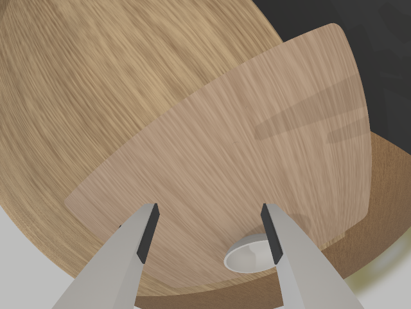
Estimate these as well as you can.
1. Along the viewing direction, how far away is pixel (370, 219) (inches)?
Its depth is about 48.2 inches.
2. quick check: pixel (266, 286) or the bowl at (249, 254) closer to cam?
The bowl at (249, 254) is closest.
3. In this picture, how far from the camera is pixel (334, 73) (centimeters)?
The camera is 10.5 centimeters from pixel (334, 73).
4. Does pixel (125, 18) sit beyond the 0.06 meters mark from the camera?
yes
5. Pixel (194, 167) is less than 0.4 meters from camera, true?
yes
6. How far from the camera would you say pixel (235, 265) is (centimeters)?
The depth is 19.4 centimeters.
